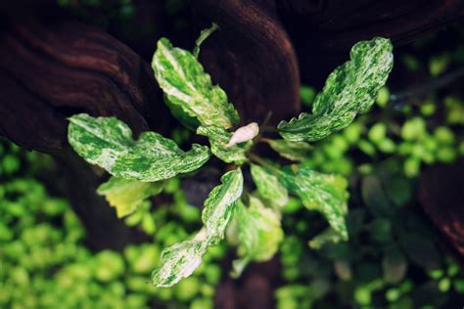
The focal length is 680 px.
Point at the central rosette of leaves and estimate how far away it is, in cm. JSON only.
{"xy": [236, 149], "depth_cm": 14.9}
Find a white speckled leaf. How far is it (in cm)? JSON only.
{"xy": [130, 152], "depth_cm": 14.4}
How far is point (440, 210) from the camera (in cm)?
18.3
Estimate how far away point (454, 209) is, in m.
0.18
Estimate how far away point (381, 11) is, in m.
0.15
